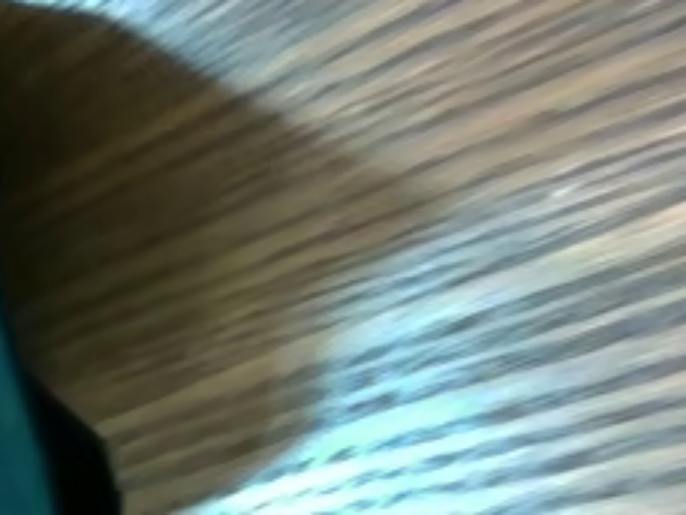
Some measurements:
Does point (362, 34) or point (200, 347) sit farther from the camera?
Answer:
Point (200, 347).
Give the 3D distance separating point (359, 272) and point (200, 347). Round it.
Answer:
0.02 metres.
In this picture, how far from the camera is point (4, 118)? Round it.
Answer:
0.10 metres.
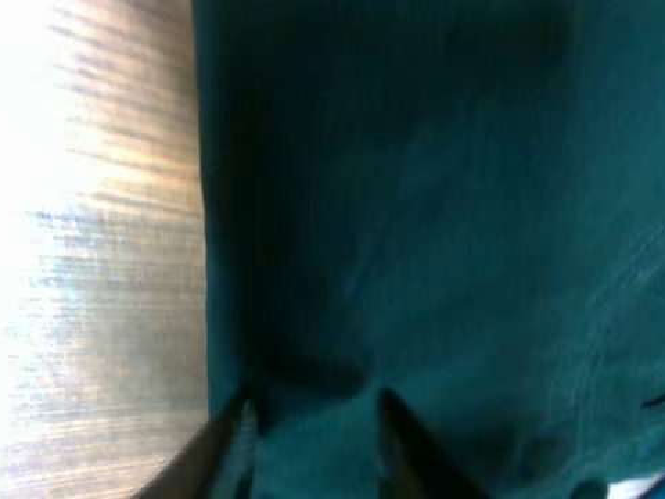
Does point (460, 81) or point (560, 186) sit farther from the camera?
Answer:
Point (560, 186).
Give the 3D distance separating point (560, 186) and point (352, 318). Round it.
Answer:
0.08 metres.
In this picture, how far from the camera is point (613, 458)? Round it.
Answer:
0.31 metres.
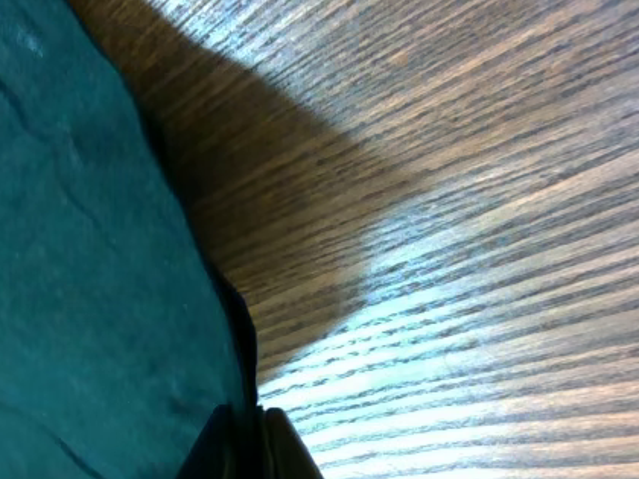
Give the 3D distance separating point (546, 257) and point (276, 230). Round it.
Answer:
0.05 metres.
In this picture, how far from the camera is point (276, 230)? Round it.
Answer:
0.11 metres.
